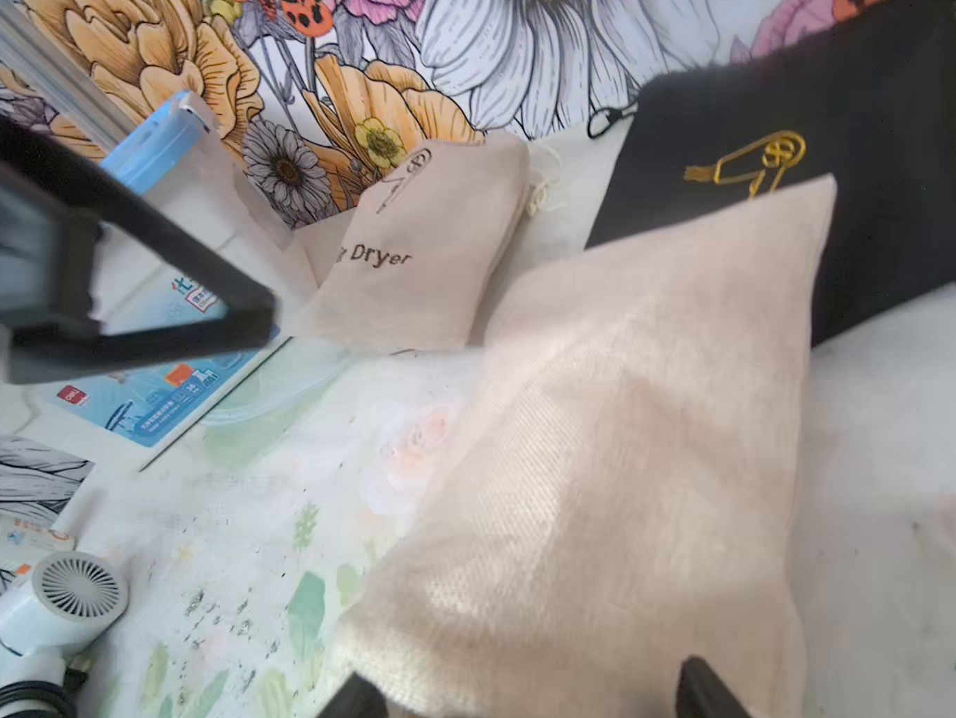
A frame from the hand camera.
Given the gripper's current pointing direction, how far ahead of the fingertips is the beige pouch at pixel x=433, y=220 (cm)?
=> 30.6 centimeters
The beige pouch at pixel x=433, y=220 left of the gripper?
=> yes
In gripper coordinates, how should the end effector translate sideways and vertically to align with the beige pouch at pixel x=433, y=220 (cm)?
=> 7.1 centimeters to the left; 5.4 centimeters up
